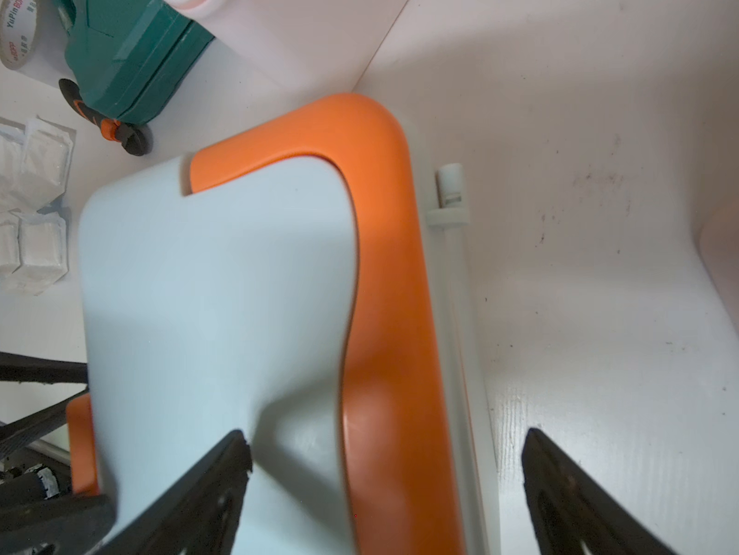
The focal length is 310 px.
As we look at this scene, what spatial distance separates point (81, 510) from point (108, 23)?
13.97 inches

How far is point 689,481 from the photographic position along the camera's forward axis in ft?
0.597

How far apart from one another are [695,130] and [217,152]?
260 millimetres

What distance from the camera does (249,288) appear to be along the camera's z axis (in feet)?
0.333

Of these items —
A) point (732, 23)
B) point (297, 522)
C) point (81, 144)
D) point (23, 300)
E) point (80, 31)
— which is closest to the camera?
point (297, 522)

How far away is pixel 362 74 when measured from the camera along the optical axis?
25.3 centimetres

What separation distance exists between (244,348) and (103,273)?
3.11 inches

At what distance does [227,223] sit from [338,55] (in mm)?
175

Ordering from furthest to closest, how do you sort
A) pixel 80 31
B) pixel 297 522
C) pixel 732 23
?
pixel 80 31 > pixel 732 23 > pixel 297 522

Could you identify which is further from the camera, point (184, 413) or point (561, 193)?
point (561, 193)

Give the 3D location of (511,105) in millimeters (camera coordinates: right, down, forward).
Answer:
(100, -113, 214)

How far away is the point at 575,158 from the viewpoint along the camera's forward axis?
7.90 inches

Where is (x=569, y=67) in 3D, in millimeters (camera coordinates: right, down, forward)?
(134, -131, 201)

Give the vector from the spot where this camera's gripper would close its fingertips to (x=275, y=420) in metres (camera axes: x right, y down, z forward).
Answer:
(-0.033, -0.008, 0.003)

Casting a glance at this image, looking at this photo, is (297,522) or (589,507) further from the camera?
(297,522)

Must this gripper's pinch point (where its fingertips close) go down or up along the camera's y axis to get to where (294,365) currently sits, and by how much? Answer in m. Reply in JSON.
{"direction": "up", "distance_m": 0.024}

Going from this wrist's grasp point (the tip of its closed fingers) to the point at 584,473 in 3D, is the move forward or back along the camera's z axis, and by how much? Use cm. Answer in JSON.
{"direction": "back", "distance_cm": 1.9}

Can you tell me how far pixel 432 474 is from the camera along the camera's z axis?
82 mm

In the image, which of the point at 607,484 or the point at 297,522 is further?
the point at 607,484

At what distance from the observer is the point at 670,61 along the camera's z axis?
182 mm

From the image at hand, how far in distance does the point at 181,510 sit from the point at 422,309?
7.0cm

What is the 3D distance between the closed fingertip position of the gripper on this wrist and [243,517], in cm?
5.3

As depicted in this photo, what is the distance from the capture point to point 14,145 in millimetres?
437

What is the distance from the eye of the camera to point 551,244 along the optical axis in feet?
0.677

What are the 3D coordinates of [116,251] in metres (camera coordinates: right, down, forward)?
(-0.101, -0.010, 0.128)

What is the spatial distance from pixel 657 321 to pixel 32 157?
2.264 feet

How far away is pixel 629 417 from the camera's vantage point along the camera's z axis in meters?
0.192
